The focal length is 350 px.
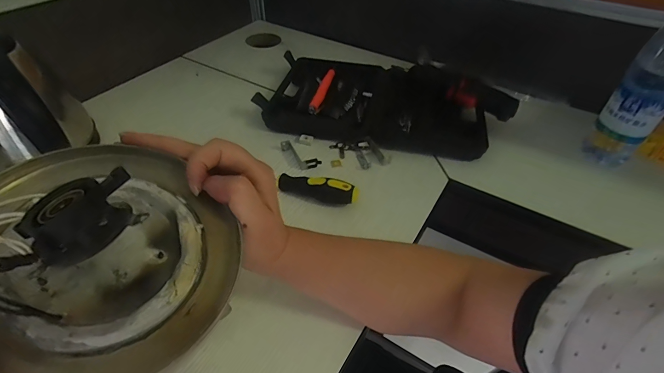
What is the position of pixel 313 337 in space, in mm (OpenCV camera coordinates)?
(-18, 147, 340)

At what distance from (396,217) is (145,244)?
0.296 meters

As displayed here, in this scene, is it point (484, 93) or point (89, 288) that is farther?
point (484, 93)

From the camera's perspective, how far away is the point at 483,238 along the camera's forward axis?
1.804 feet

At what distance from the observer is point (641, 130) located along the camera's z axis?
1.487ft

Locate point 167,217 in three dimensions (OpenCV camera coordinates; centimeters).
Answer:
(-10.8, 2.0, 23.1)

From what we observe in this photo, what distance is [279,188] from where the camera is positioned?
1.506ft

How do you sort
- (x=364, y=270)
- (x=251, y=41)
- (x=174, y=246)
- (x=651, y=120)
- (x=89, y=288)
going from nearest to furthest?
(x=89, y=288)
(x=174, y=246)
(x=364, y=270)
(x=651, y=120)
(x=251, y=41)

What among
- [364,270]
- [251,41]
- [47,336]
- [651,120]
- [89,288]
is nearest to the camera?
[47,336]

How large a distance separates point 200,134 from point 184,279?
40.1cm

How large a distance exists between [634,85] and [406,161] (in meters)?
0.286

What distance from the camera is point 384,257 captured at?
333 millimetres

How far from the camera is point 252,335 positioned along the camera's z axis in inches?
13.29

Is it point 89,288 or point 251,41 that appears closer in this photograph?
point 89,288

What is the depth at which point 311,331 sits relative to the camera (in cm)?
34.2

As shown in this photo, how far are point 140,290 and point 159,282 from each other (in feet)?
0.034

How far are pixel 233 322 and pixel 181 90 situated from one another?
46.4 centimetres

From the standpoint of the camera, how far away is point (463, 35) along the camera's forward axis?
65.1 cm

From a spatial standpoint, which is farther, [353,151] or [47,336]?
[353,151]

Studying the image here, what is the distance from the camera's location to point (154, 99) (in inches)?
24.57

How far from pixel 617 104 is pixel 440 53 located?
0.353 metres

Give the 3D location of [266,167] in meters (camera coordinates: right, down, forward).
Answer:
(-0.049, -0.014, 0.267)

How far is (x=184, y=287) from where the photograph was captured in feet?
0.674
